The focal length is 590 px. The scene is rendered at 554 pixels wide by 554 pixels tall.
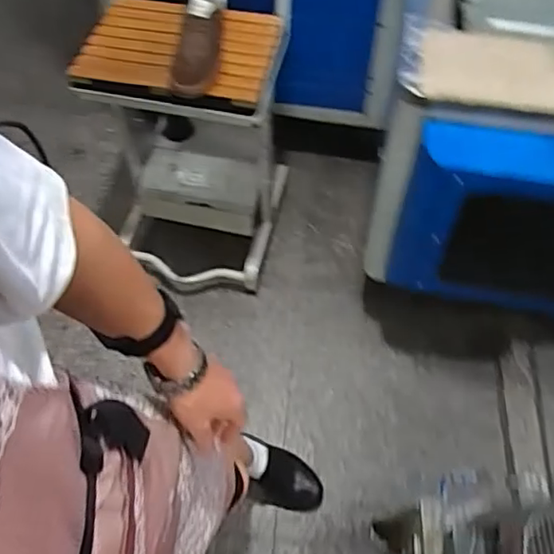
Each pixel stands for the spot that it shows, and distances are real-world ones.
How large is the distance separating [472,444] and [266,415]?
501mm

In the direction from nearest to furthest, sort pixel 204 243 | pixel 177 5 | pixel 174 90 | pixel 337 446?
pixel 174 90 < pixel 177 5 < pixel 337 446 < pixel 204 243

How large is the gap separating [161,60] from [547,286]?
0.870 m

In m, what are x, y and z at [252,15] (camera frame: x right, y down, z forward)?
(-0.052, -0.556, 1.203)

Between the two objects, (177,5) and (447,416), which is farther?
(447,416)

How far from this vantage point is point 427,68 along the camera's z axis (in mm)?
930

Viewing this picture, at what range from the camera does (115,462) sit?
47.2 cm

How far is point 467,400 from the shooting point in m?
1.507

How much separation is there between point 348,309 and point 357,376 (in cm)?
21.6

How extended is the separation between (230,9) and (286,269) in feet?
2.291

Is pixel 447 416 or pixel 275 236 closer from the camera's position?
pixel 447 416

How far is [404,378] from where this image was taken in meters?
1.537

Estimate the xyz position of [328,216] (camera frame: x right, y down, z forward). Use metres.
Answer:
(0.147, -0.177, 1.698)

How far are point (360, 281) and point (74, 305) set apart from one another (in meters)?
1.189

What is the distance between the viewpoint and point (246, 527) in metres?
1.328

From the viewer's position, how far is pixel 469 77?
918 millimetres

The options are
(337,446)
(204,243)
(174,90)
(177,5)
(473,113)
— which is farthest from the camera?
(204,243)

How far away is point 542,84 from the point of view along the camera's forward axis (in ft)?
2.925

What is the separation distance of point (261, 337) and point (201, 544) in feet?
2.815

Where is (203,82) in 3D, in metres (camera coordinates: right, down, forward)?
(-0.138, -0.364, 1.069)

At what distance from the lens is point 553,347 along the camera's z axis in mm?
1499

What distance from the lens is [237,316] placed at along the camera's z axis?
155.8cm

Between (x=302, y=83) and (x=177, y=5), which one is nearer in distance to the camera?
(x=177, y=5)
